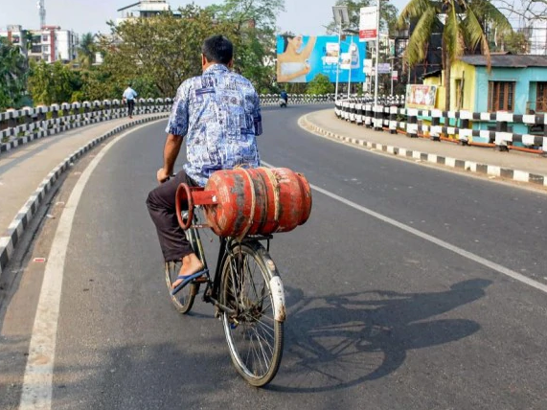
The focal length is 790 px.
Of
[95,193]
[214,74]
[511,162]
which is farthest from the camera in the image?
[511,162]

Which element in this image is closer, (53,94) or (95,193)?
(95,193)

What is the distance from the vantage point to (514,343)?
4.87 meters

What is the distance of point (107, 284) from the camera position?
6428 millimetres

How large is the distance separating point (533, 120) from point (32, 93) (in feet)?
149

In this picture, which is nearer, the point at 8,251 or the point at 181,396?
the point at 181,396

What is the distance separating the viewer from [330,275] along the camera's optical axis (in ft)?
21.6

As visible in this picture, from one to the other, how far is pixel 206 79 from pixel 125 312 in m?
1.88

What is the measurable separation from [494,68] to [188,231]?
32217mm

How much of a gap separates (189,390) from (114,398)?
0.39 metres

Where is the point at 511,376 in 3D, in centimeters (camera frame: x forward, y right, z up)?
(432, 130, -94)

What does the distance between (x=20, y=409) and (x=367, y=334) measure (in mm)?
2165

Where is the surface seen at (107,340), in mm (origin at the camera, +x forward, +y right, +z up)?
(5018, -1055, -862)

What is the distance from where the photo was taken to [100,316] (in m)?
5.52

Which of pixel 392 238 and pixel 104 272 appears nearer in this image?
pixel 104 272

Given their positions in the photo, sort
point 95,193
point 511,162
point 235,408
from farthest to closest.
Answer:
point 511,162
point 95,193
point 235,408

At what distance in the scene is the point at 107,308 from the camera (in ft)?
18.7

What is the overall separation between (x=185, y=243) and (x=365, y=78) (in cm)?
7221

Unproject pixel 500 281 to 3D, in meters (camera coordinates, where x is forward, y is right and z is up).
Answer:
(6.39, 1.84, -0.62)

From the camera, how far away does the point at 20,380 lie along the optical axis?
4342 mm

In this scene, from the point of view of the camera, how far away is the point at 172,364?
15.0 feet

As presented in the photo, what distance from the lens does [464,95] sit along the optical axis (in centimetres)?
3702

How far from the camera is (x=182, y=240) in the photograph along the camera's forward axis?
16.5 ft
